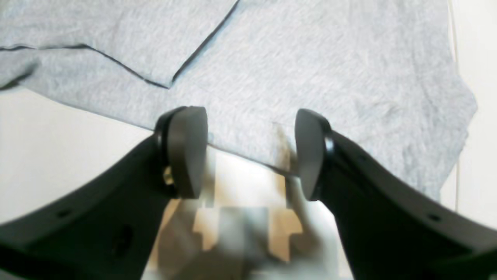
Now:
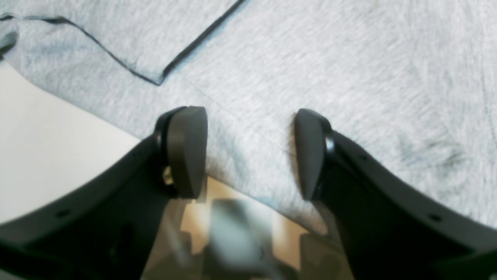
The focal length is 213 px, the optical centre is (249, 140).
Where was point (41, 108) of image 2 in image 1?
[42, 180]
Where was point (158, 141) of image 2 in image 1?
on the gripper
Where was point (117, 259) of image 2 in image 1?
on the gripper
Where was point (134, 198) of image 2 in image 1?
on the gripper
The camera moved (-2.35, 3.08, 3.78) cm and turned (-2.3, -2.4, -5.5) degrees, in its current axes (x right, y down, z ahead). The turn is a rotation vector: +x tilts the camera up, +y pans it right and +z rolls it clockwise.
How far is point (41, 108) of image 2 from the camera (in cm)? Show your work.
Match in image 1: (42, 180)
Lens distortion: small
Without the rotation = (42, 180) rotated by (2.3, 2.4, 5.5) degrees = (57, 151)
Disparity in y = 151 - 108 = 43 px
Pixels from centre = 151 - 140 = 11 px
Depth = (focal length · move down - pixels from centre · move ahead) / disparity = (213 · 3.08 - 11 · 3.78) / 43 = (656.04 - 41.58) / 43 = 614.46 / 43 = 14.3 cm
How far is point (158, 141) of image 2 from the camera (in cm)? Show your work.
Match in image 1: it moves with the camera, so can't triangulate
Depth ≈ 8.3 cm
